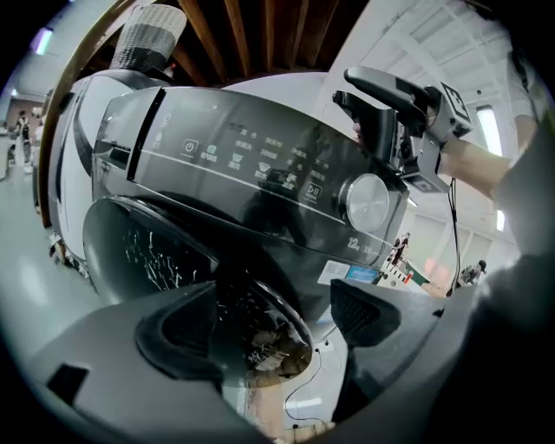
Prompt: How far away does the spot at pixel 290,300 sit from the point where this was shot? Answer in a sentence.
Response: It's 15.9 cm away.

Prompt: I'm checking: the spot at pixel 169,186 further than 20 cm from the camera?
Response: no

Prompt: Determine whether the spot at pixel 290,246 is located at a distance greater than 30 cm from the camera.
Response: no

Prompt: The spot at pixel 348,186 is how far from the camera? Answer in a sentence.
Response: I'd estimate 12.6 cm.

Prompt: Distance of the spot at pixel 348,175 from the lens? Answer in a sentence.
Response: That's 13.4 cm.

